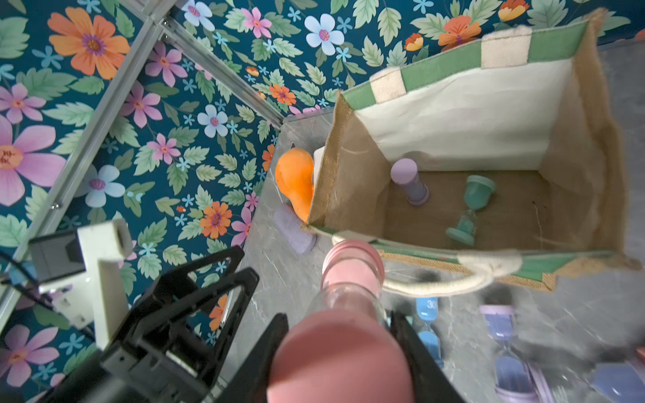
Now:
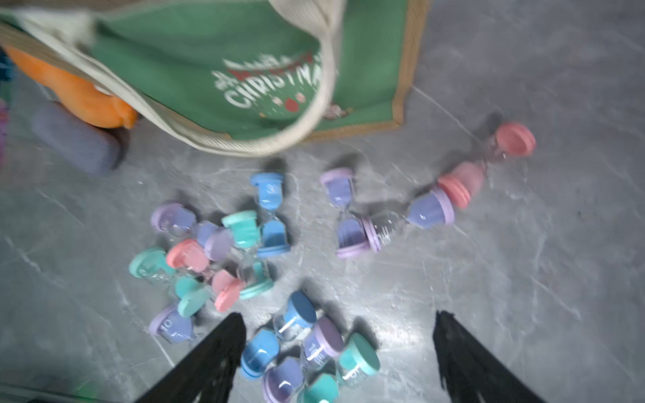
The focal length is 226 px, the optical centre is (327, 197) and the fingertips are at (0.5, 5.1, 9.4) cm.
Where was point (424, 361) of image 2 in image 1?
out of view
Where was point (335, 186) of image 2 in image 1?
[497, 321]
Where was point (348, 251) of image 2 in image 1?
[513, 397]
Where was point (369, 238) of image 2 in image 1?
[539, 391]
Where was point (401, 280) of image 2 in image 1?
out of view
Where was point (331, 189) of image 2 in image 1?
[491, 322]
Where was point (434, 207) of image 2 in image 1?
[634, 387]
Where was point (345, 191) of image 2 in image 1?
[507, 326]
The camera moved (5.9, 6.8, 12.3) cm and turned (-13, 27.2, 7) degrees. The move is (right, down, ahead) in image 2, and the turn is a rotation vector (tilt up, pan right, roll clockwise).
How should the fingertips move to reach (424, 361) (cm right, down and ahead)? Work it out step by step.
Same point in image 1: out of view, so can't triangulate
Estimated depth ≈ 27.7 cm
Right of the camera ≈ 11.7 cm
Down from the camera ≈ 18.7 cm
Offset = (right, down, depth) - fingertips = (11.7, 18.7, 27.7) - (0.5, 5.1, 9.4) = (11.2, 13.6, 18.3) cm
Is that point where the fingertips would close? no
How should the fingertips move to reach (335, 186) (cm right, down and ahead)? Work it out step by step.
Same point in image 1: (497, 321)
Lens distortion: small, but non-square pixels can throw off triangulation
Estimated depth ≈ 29.1 cm
Right of the camera = (x - centre x) · depth / focal length = (335 - 327) · 29.1 / 226 = 1.0 cm
Down from the camera = (y - centre y) · depth / focal length = (186 - 197) · 29.1 / 226 = -1.4 cm
Offset = (right, down, depth) - fingertips = (1.0, -1.4, 29.1) - (0.5, 5.1, 9.4) = (0.5, -6.5, 19.7) cm
Is that point where the fingertips would close? no
